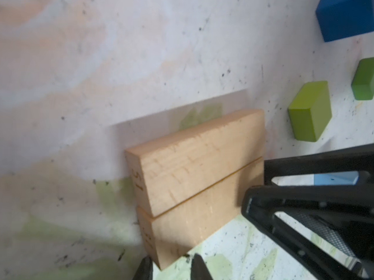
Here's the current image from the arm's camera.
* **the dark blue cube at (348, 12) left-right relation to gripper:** Right.
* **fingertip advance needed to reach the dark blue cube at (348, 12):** 10.0 cm.
